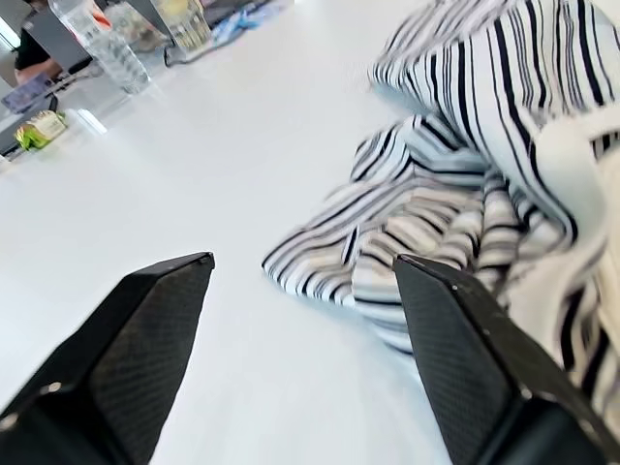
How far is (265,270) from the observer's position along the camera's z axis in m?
0.20

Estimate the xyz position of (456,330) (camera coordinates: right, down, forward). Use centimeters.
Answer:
(3.1, 1.8, 6.3)

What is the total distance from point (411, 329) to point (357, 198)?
132mm

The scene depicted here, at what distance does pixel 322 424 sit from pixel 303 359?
0.105ft

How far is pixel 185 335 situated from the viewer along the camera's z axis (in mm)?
82

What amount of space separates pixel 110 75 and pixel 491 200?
0.69 meters

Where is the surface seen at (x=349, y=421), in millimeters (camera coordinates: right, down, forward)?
(17, 80, 135)

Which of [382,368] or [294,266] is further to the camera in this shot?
[294,266]

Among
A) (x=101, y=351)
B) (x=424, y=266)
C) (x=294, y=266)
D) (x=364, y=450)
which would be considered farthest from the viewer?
(x=294, y=266)

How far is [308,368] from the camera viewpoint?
15.5 cm

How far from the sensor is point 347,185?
22.1cm

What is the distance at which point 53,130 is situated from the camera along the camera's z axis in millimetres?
631

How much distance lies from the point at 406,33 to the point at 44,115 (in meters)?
0.75

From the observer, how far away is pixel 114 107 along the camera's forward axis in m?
0.62

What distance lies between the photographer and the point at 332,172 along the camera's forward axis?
0.24 metres

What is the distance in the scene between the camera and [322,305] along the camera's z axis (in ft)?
0.57

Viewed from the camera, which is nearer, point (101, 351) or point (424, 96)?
point (101, 351)
